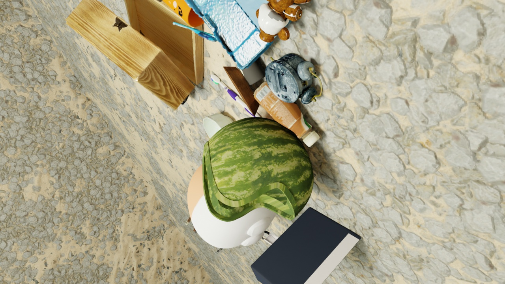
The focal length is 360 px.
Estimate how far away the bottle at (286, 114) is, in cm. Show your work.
Endpoints: (256, 89), (319, 139)
True size ≈ 17.1 cm
Size in the image = √((319 - 256)² + (139 - 89)²) = 80 px
Depth = focal length × true size / size in the image = 360 × 17.1 / 80 = 77.0 cm
